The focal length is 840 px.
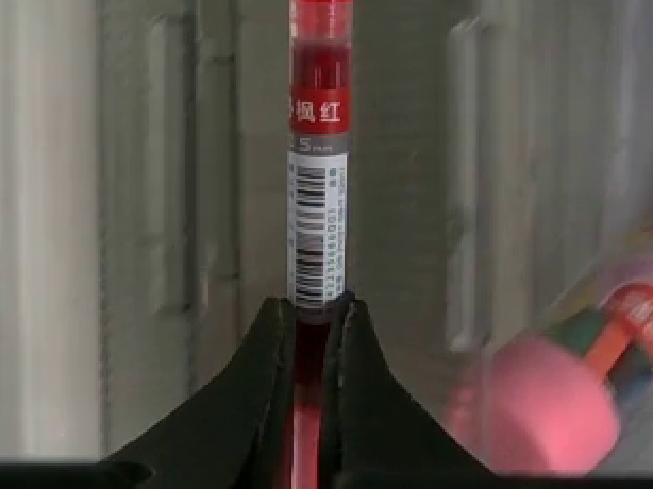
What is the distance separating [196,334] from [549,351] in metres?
0.101

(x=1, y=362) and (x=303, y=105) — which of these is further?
(x=1, y=362)

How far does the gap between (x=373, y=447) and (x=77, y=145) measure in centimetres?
23.0

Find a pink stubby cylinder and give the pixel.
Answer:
(611, 351)

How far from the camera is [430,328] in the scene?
18.0 centimetres

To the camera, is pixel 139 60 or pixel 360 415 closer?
pixel 360 415

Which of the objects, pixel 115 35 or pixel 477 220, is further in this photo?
pixel 115 35

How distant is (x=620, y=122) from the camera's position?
13.13 inches

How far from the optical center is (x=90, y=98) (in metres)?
0.289

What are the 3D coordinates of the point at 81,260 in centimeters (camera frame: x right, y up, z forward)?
(-8.5, -0.5, 29.3)

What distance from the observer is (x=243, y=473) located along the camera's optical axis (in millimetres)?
76

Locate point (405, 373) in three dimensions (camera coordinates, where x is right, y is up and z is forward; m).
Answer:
(0.017, -0.028, 0.184)

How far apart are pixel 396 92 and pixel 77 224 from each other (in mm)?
152

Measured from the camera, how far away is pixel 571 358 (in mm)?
236

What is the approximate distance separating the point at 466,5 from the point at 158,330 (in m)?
0.113

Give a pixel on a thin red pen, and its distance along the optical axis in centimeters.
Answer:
(317, 152), 12.8 centimeters

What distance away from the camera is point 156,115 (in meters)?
0.207

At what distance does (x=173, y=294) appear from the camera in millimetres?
214

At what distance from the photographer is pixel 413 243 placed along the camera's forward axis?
0.180m
